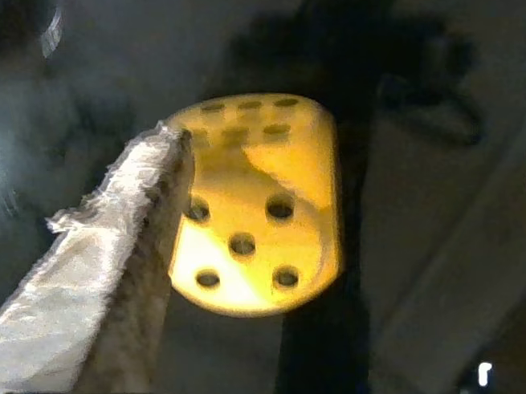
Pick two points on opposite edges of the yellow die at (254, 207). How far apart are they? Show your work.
Real span: about 7.0 cm
Edge pixels: (254, 94), (254, 316)
Span in pixels = 316 - 94 = 222 px
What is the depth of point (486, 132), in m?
0.18
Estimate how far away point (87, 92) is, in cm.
17.8
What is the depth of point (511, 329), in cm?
21.8
